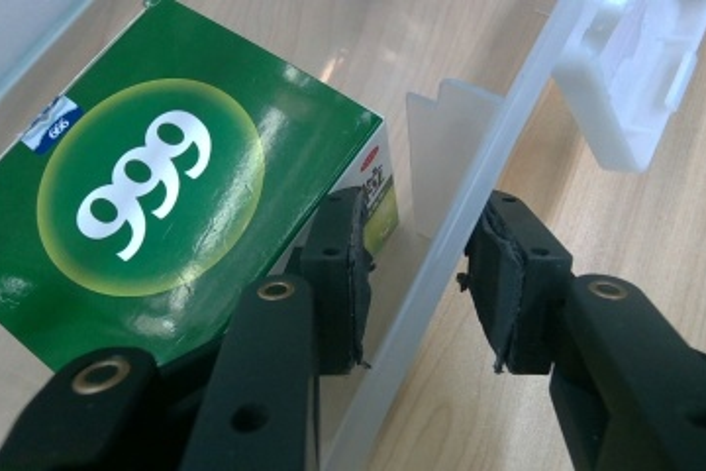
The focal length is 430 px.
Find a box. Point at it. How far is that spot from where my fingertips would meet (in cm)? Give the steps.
Where the fingertips would meet: at (429, 259), depth ≈ 11.2 cm
Box: at (146, 201), depth ≈ 9.5 cm
Ahead = object depth − fingertip depth = 9.5 − 11.2 = -1.7 cm
Right of the fingertips ≈ -6.5 cm
Down from the fingertips ≈ -1.4 cm
Total distance = √(ahead² + right² + down²) = √((-1.7)² + (-6.5)² + (-1.4)²) = 6.9 cm
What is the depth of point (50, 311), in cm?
8.9
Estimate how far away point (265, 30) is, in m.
0.207
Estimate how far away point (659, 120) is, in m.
0.125
